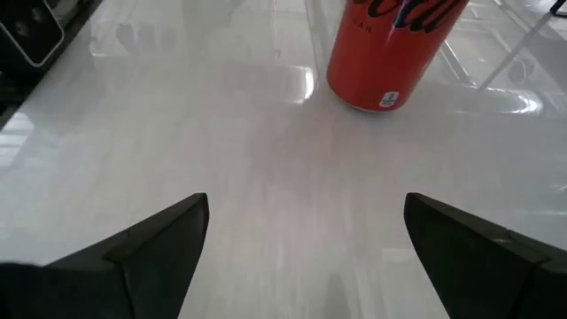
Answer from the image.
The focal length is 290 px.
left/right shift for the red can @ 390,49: right: 6 cm
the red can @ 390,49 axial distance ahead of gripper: 9 cm
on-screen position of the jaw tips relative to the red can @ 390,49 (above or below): below
